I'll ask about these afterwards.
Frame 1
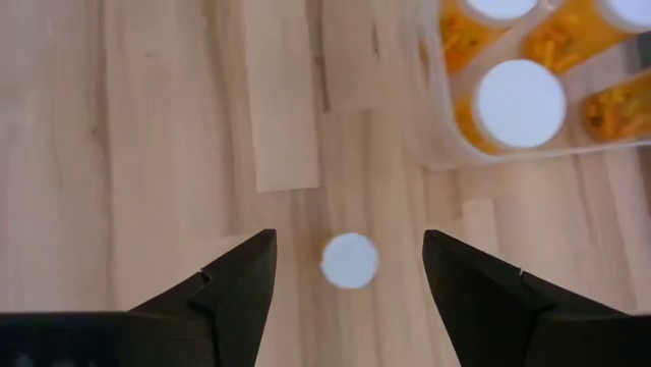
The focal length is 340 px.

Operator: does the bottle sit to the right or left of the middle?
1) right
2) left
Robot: 1)
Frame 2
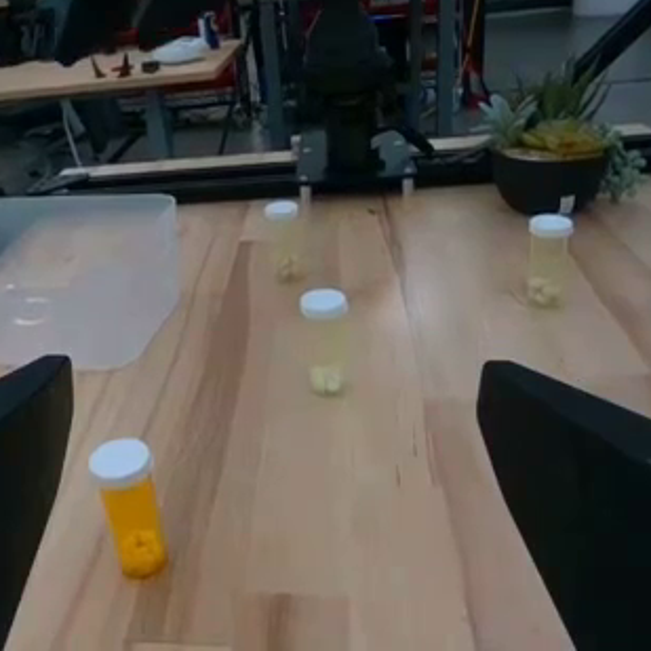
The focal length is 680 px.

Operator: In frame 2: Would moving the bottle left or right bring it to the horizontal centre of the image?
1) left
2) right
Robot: 2)
